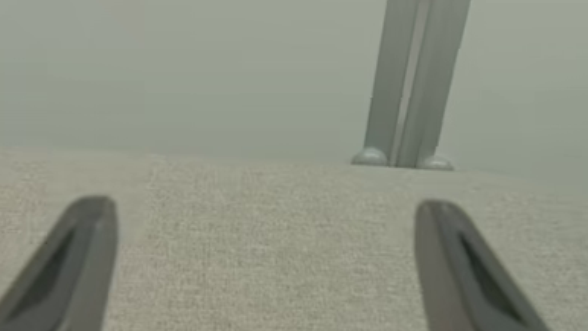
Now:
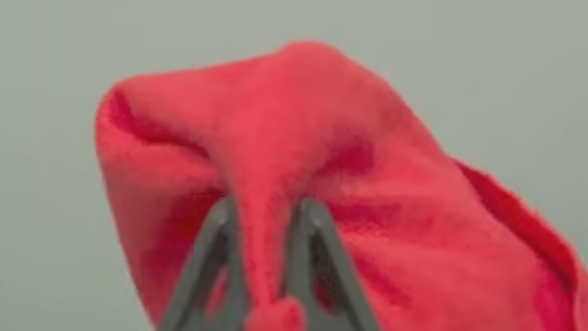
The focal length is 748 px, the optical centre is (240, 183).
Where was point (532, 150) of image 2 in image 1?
out of view
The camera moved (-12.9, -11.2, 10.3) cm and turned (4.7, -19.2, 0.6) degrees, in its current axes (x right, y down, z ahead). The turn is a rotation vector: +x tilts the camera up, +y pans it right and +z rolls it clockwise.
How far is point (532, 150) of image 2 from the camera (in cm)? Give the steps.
Match in image 1: out of view, so can't triangulate
Estimated depth: about 63.4 cm
